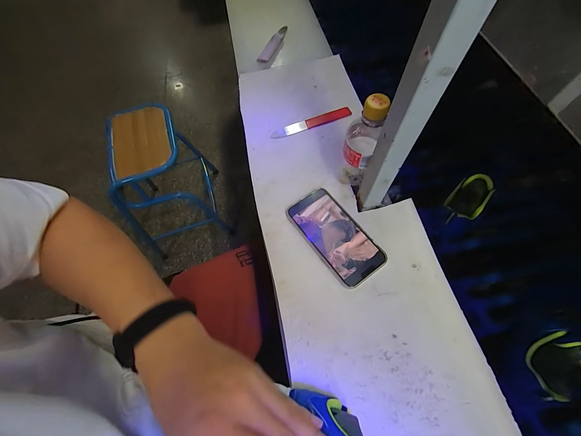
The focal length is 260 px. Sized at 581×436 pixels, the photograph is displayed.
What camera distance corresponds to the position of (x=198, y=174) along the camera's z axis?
1394mm

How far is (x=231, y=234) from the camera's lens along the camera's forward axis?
122.1 centimetres

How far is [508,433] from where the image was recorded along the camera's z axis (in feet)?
0.98

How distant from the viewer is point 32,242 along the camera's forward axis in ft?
0.78

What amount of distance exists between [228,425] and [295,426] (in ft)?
0.19

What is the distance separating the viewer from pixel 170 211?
49.73 inches

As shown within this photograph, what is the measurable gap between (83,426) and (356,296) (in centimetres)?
33.1

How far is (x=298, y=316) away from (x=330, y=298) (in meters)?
0.05

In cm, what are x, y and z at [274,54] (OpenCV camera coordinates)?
(-4.0, -39.9, 63.5)

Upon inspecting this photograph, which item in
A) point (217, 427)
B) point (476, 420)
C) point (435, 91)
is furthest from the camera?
point (476, 420)

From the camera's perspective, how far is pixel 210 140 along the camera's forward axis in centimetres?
142.9

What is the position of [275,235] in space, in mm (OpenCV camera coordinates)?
(-24, 29, 420)

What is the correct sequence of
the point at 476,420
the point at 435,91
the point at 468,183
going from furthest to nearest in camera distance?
the point at 468,183 > the point at 476,420 > the point at 435,91

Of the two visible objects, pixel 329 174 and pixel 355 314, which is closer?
pixel 355 314

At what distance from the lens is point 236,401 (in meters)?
0.20

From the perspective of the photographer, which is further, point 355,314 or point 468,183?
point 468,183

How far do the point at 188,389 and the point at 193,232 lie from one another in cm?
108.8

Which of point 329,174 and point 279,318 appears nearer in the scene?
point 279,318

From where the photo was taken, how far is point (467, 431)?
303mm

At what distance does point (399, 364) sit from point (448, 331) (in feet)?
0.27

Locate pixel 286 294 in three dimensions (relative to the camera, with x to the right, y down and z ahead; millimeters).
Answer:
(-6, 113, 382)

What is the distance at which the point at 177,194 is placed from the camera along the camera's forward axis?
2.932 ft

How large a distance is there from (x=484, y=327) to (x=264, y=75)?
649 mm
